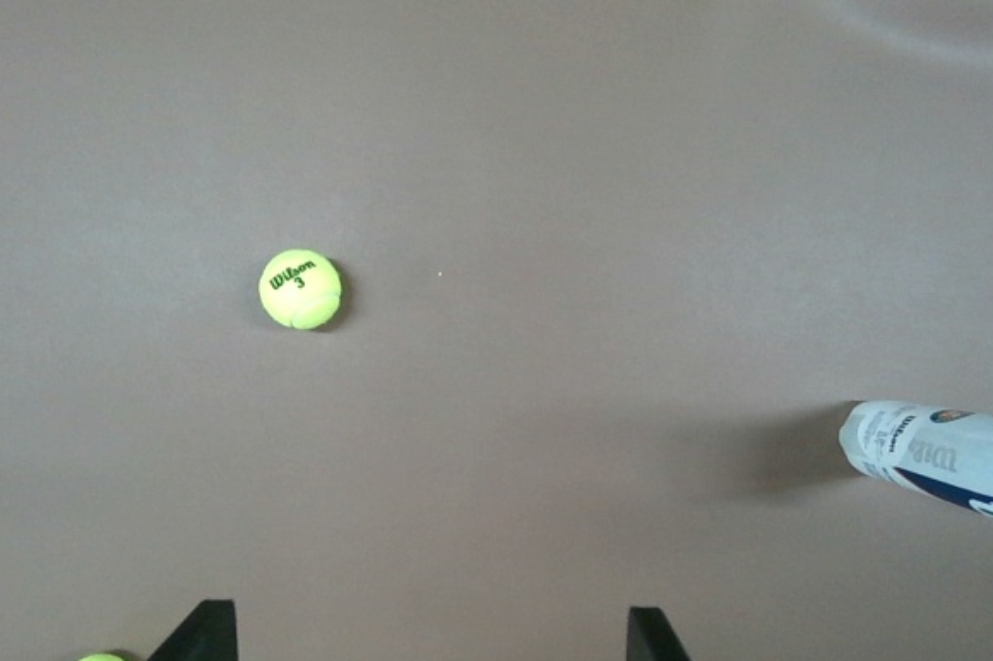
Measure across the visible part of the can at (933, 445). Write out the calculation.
True size ≈ 6.9 cm
Edges: (924, 491), (941, 408)
Apparent size = √((941 − 924)² + (491 − 408)²) = 85 px
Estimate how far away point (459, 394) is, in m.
0.623
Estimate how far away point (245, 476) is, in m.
0.625
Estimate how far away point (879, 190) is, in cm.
61.6
